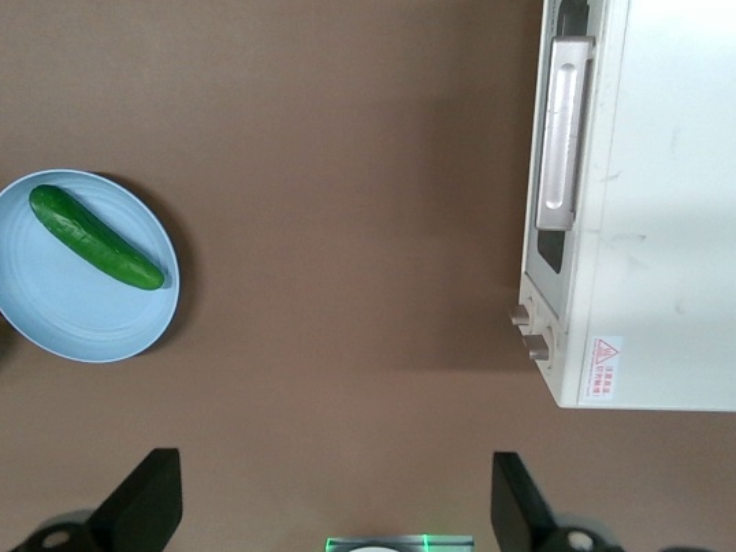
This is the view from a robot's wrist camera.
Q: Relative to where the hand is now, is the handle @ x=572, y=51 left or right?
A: In the photo, the handle @ x=572, y=51 is found to the right of the gripper.
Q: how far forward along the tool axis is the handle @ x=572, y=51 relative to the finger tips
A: Looking down the gripper's axis, the fingertips are behind the handle @ x=572, y=51 by 0.222 metres.
